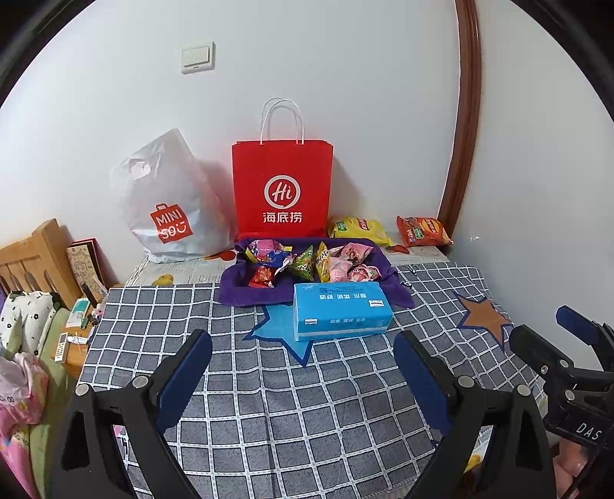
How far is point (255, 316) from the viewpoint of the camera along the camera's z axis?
1.339 ft

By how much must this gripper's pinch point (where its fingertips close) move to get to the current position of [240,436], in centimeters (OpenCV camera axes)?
(-7.7, 17.5, 9.9)

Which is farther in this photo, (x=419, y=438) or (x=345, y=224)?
(x=345, y=224)

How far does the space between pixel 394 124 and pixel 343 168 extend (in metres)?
0.209

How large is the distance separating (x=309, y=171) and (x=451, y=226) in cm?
56.8

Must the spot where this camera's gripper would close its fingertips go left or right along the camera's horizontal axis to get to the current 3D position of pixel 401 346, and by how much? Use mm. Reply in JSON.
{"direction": "right", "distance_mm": 47}

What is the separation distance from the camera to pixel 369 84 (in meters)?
0.473

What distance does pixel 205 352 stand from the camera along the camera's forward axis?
9.8cm

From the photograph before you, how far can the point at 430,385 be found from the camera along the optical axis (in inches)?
2.76

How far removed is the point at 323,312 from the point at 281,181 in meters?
0.322

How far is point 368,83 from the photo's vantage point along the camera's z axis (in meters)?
0.470

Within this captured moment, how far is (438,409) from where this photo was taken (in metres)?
0.061

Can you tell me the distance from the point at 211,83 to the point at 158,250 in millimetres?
442

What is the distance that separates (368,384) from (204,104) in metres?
0.683

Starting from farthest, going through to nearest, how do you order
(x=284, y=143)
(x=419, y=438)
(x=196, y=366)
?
(x=284, y=143) → (x=419, y=438) → (x=196, y=366)

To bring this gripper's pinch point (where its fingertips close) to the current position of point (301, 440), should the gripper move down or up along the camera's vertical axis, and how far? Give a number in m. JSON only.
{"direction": "down", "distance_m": 0.179}

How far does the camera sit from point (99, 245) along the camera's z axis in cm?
61.5

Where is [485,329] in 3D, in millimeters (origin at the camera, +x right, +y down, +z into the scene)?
(383, 131, 371)

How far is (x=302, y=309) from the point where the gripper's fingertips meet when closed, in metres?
0.226

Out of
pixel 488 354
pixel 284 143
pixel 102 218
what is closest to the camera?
pixel 488 354

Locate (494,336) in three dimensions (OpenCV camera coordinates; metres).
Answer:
(0.396, 0.144, 0.350)

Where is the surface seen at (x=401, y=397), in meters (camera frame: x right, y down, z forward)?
(0.141, 0.186, 0.279)

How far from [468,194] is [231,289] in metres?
0.770

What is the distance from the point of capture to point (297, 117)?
1.697 feet

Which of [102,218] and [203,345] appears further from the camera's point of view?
[102,218]

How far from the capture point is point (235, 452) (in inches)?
8.30

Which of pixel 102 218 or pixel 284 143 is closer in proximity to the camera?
pixel 284 143
